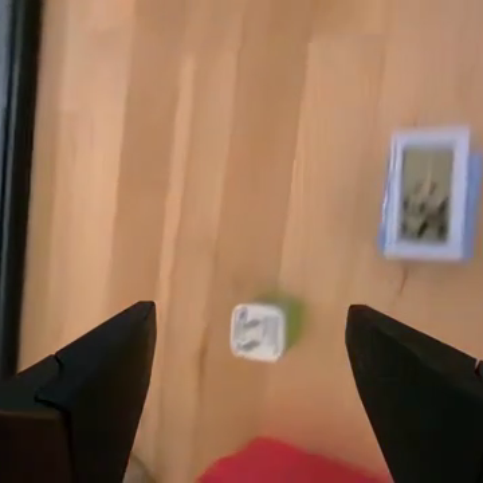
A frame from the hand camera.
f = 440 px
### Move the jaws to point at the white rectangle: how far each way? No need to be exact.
right by 10 centimeters and up by 1 centimeter

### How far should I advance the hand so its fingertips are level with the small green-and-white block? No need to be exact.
13 centimeters

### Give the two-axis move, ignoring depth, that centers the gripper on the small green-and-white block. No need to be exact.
right by 2 centimeters and down by 8 centimeters

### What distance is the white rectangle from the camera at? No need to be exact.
21 centimeters

